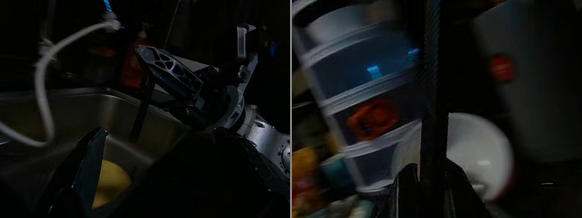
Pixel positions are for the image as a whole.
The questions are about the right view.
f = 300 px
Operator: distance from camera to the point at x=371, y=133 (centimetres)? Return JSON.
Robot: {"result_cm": 55}
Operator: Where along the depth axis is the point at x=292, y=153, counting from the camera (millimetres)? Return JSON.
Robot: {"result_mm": 684}
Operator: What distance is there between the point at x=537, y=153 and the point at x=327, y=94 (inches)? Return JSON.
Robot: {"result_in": 15}
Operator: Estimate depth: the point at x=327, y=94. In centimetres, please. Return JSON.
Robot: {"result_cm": 56}
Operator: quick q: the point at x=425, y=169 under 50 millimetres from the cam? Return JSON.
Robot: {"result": false}
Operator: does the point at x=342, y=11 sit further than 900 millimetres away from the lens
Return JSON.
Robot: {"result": false}
